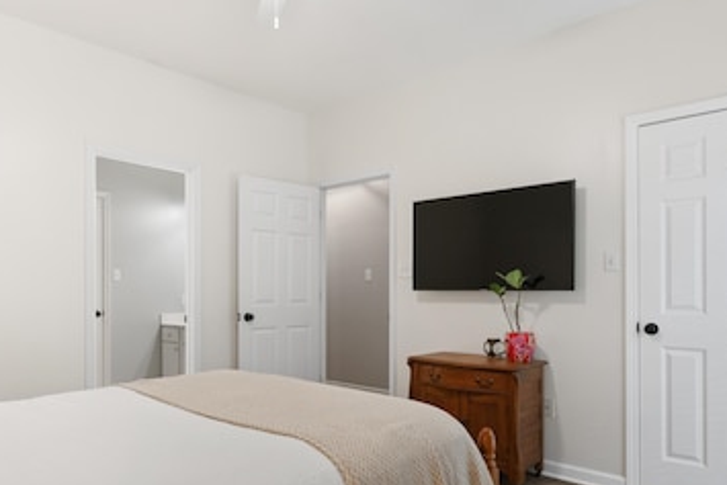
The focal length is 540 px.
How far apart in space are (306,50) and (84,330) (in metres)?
2.29

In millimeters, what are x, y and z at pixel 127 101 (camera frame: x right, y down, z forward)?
(-1584, -932, 3641)

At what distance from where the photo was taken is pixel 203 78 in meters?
4.08

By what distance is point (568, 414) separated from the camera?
3.29 meters

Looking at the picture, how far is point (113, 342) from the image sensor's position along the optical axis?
16.5ft

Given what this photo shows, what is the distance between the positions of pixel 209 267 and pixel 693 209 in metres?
3.10

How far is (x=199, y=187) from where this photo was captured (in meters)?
4.02

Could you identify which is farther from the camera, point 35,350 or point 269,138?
point 269,138

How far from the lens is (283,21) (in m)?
3.26

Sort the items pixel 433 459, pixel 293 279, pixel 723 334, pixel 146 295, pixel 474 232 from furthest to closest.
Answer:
pixel 146 295
pixel 293 279
pixel 474 232
pixel 723 334
pixel 433 459

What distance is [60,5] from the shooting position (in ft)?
9.90

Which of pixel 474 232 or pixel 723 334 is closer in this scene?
pixel 723 334

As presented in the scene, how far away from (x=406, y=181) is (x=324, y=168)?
0.89 metres

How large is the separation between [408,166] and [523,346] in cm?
161

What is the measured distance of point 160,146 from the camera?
12.5 ft

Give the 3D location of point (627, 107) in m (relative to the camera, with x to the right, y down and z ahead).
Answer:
(1.48, -0.74, 3.24)

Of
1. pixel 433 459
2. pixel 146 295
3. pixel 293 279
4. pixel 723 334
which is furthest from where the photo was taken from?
pixel 146 295

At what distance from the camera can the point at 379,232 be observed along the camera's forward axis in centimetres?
568

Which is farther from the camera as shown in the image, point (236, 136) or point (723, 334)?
point (236, 136)

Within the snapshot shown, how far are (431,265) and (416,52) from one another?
1431 millimetres

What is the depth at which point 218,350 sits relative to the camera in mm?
4050

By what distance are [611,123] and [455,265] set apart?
124 centimetres

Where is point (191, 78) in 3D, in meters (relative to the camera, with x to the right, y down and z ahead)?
(-1.27, -1.19, 4.04)
